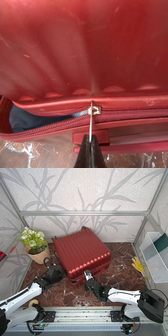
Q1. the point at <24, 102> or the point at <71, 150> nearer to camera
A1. The point at <24, 102>.

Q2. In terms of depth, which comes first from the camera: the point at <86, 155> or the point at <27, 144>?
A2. The point at <86, 155>.

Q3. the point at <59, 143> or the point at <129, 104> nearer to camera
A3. The point at <129, 104>.

